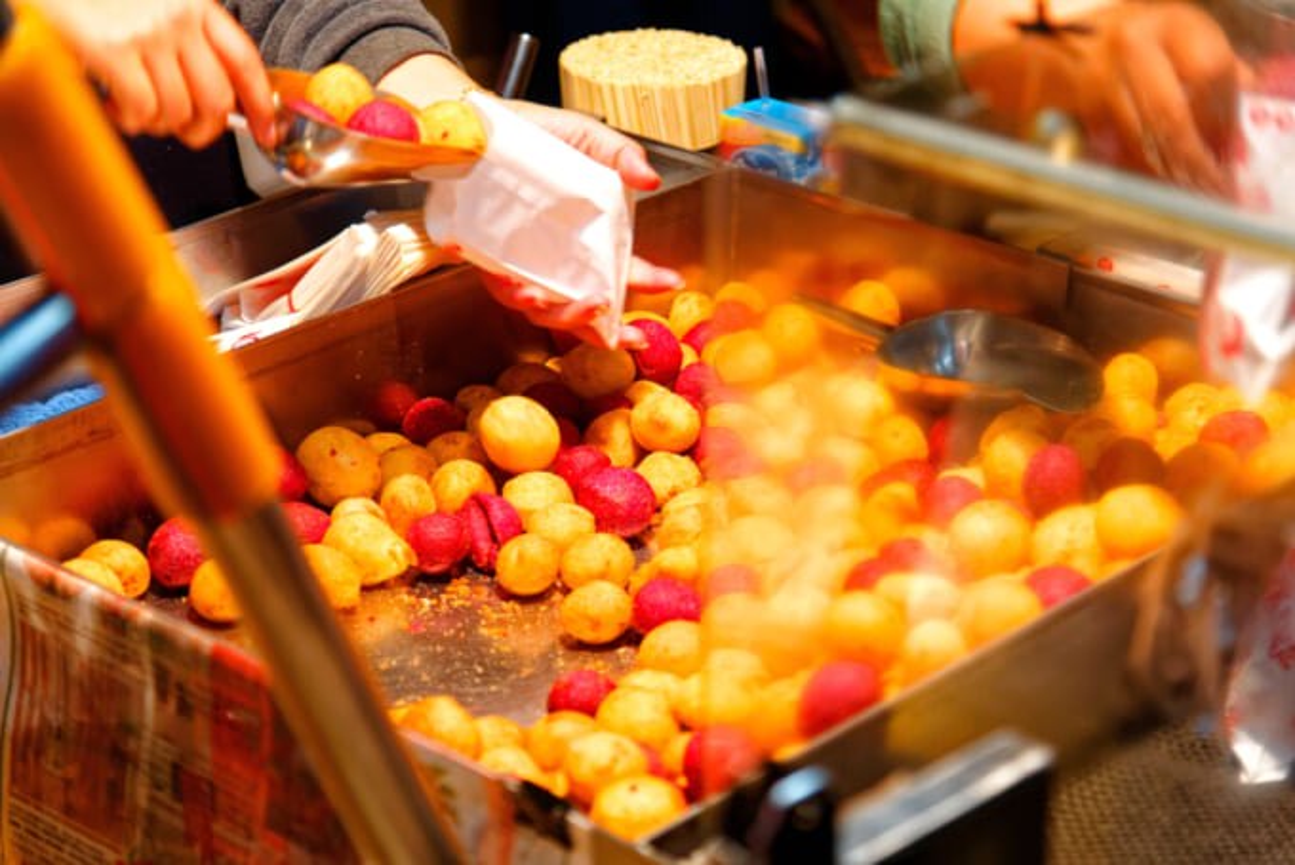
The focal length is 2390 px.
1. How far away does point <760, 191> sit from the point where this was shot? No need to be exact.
It's about 5 feet away.
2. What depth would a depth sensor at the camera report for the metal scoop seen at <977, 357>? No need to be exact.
4 feet, roughly.
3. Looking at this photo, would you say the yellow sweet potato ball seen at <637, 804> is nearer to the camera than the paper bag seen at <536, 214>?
Yes.
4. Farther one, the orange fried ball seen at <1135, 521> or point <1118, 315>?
Point <1118, 315> is deeper.
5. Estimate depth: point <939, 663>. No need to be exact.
3 feet from the camera.
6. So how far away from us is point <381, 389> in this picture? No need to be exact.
Close to 5 feet.
